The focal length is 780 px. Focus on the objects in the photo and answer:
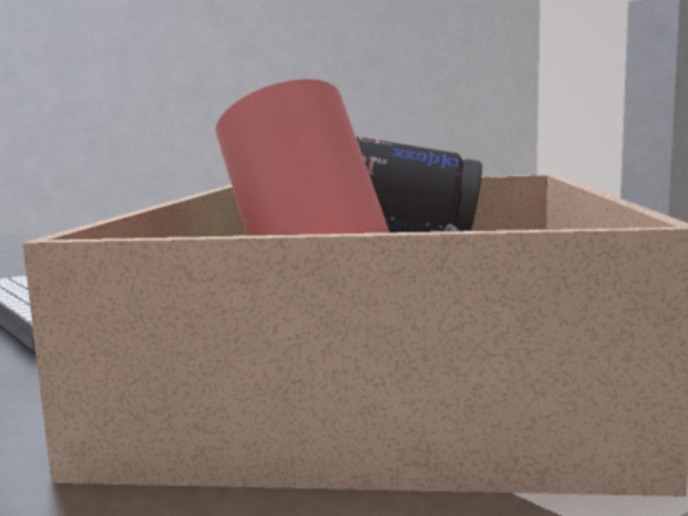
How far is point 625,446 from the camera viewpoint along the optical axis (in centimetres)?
34.5

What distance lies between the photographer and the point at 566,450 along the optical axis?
0.348m

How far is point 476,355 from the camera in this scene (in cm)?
34.6

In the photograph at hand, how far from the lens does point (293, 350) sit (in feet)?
1.163

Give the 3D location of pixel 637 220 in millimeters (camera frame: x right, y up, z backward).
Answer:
(149, 19, -400)

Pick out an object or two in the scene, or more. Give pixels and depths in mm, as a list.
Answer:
- mug (297, 163): 472 mm
- jar (423, 186): 603 mm

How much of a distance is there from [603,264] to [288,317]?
0.139 metres

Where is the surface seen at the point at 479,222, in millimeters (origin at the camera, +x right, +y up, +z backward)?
(125, 33, -726)

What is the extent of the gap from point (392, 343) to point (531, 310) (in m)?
0.062

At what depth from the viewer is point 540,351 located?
1.123 feet

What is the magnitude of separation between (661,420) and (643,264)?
0.070m

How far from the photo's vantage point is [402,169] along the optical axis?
606mm

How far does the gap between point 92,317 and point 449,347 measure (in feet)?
0.544

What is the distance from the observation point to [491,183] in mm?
719

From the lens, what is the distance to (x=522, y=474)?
35.2 cm

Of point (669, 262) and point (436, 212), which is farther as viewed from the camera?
point (436, 212)
